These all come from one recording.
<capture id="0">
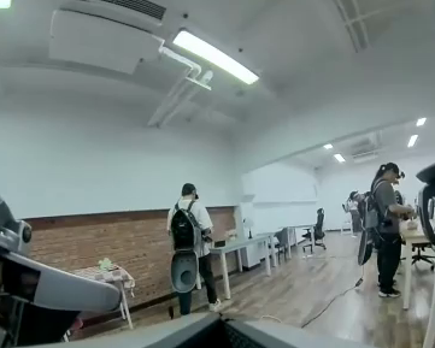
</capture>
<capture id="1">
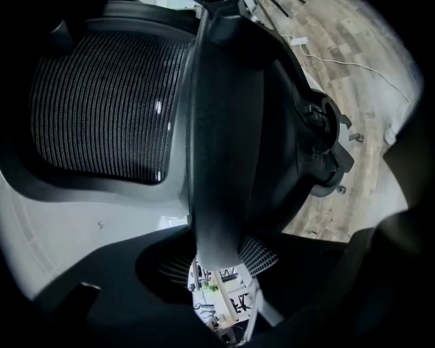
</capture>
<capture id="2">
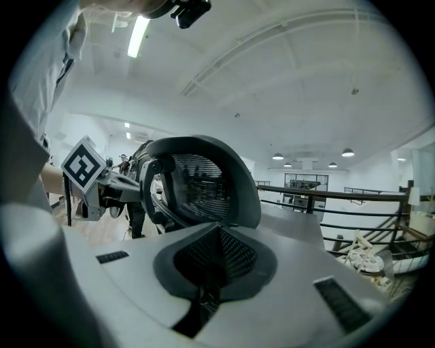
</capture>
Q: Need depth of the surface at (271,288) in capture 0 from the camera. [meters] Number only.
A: 2.18
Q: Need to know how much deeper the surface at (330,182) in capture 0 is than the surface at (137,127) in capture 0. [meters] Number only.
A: 2.14
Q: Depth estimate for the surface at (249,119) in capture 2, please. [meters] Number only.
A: 3.23
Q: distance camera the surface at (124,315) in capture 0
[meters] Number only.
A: 1.69
